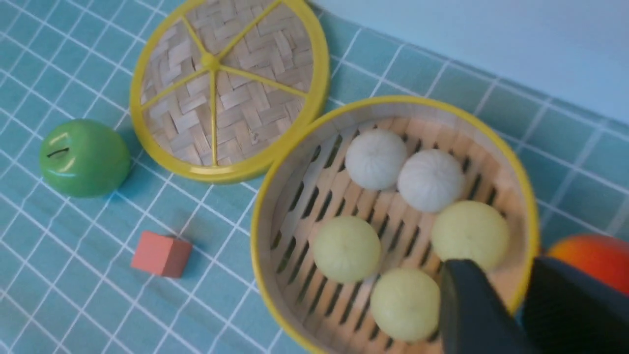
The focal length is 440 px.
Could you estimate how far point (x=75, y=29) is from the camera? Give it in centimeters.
About 59.0 cm.
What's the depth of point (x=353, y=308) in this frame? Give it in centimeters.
About 37.5 cm.
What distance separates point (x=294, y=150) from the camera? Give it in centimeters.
About 38.1 cm.
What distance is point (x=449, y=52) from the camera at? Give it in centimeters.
About 41.3 cm.
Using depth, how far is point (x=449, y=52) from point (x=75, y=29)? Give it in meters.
About 0.484 m.
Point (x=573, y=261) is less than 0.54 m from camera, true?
Yep.
